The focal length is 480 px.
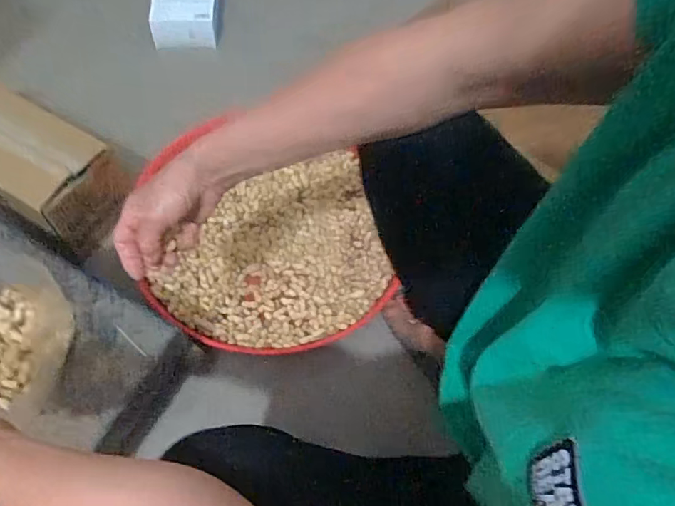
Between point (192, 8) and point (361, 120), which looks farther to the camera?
point (192, 8)

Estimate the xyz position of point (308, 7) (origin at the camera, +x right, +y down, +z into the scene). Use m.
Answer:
(-0.085, -0.644, 1.325)

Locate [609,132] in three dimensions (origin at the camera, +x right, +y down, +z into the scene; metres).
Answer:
(0.140, -0.062, 0.279)

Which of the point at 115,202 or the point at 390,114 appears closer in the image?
the point at 390,114

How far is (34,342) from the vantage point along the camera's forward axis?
0.57 meters

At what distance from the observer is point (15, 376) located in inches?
21.44

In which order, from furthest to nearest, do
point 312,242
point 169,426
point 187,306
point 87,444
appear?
point 312,242 > point 187,306 > point 169,426 > point 87,444

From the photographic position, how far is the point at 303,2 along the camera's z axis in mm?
1315

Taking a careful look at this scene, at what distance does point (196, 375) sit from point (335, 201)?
415mm

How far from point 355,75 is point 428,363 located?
49.6cm

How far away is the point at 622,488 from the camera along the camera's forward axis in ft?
0.55

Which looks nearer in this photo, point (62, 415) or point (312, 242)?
point (62, 415)

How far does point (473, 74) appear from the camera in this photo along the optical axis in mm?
376

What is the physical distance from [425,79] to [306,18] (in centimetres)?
109.5

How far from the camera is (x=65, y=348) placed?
0.58 meters

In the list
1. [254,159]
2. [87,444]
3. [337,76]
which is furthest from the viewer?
[87,444]

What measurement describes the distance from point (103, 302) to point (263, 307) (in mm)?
276

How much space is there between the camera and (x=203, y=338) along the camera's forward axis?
2.480 feet

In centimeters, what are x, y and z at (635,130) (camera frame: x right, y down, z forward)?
(14.7, -6.0, 26.8)

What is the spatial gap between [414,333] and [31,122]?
738 millimetres

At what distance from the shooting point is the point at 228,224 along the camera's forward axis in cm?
89.2

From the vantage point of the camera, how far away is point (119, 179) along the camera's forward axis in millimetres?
831

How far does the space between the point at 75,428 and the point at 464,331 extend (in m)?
0.47
